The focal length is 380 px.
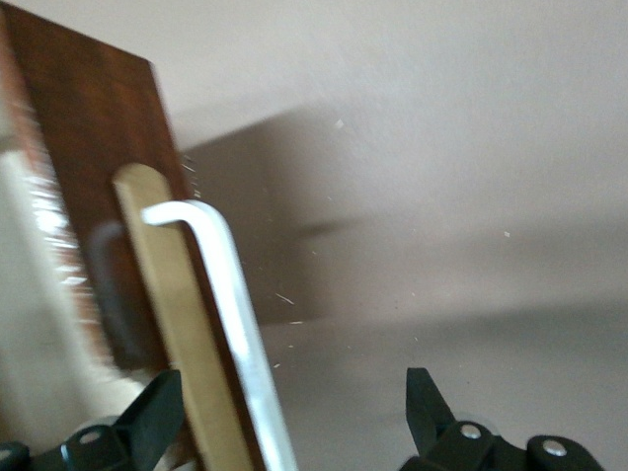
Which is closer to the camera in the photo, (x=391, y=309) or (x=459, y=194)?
(x=459, y=194)

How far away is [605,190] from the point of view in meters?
0.235

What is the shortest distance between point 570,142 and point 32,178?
11.13 inches

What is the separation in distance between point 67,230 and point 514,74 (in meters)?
0.259

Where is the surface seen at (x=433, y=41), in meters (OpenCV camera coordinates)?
(0.079, -0.128, 0.252)

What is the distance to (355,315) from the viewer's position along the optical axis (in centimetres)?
30.7

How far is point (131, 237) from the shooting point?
0.160 metres

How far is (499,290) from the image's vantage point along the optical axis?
10.50 inches

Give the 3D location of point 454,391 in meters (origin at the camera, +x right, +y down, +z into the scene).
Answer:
(0.108, 0.120, 0.290)

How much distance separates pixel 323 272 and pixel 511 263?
5.43 inches

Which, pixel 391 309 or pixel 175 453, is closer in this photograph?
pixel 175 453

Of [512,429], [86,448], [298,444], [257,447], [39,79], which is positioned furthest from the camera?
[298,444]

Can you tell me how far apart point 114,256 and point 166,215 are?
1.01 inches

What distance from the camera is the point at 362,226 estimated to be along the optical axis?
0.292m

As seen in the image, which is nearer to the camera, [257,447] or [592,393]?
[257,447]

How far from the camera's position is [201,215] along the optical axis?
0.156 meters

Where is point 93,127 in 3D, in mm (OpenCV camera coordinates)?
(-91, -45, 158)

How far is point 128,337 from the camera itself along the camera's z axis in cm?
14.9

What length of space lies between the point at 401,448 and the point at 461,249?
176 millimetres

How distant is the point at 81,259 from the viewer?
14.3 centimetres

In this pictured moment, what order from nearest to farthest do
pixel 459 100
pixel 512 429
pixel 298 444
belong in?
pixel 459 100 → pixel 512 429 → pixel 298 444

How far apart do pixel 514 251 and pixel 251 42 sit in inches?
9.73

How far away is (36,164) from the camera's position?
13.9 cm
